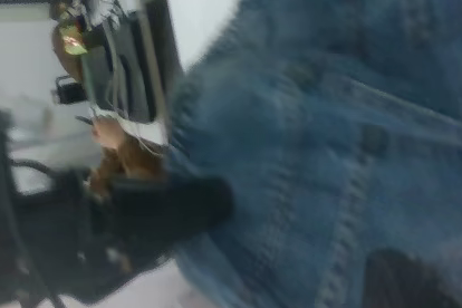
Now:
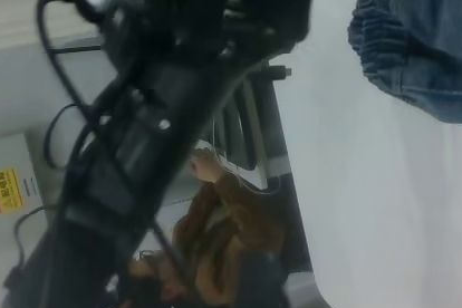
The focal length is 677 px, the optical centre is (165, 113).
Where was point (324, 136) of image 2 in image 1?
[214, 30]
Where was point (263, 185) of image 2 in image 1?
[163, 139]
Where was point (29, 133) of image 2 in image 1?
out of view
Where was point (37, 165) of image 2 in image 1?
out of view
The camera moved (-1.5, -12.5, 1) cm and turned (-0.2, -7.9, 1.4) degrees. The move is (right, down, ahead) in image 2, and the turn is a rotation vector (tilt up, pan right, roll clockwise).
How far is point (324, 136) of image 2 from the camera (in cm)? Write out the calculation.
Match in image 1: (214, 30)
Lens distortion: small
Without the rotation = (214, 30) rotated by (0.2, 7.9, -1.4) degrees = (307, 24)
Shift in y = 24 - 136 = -112 px
Pixels from centre = 24 - 113 = -89 px
Depth = (focal length * move down - pixels from centre * move ahead) / shift = (677 * (-12.5) - (-89) * 1) / (-112) = (-8462.5 - (-89)) / (-112) = -8373.5 / (-112) = 74.8 cm
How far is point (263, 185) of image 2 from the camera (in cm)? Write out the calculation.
Match in image 1: (163, 139)
Lens distortion: small
Without the rotation = (163, 139) rotated by (0.2, 7.9, -1.4) degrees = (258, 136)
Shift in y = 136 - 185 = -49 px
Pixels from centre = 136 - 113 = 23 px
Depth = (focal length * move down - pixels from centre * move ahead) / shift = (677 * (-12.5) - 23 * 1) / (-49) = (-8462.5 - 23) / (-49) = -8485.5 / (-49) = 173.2 cm
